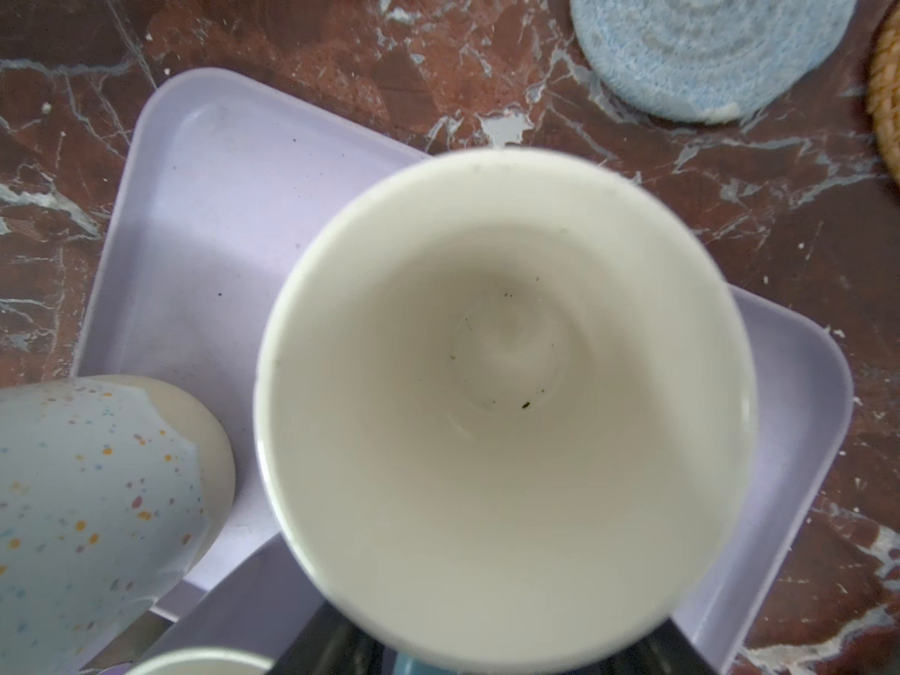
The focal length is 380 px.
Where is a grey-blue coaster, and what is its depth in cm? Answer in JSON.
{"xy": [695, 59], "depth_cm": 15.0}
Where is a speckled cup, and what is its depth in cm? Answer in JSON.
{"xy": [99, 474], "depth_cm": 11.5}
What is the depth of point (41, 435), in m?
0.11
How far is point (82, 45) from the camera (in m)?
0.17
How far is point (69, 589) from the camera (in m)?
0.10
